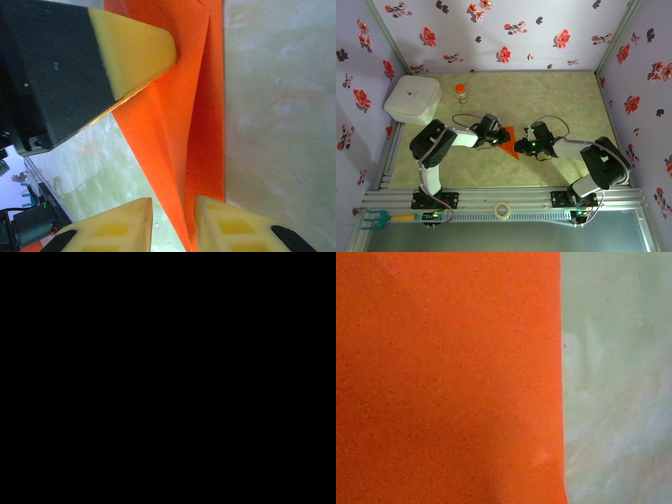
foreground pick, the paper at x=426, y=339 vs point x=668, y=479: paper at x=426, y=339
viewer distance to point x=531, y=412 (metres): 0.097
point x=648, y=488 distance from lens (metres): 0.155
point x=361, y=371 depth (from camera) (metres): 0.067
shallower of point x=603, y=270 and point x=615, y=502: point x=603, y=270
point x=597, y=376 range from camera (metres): 0.119
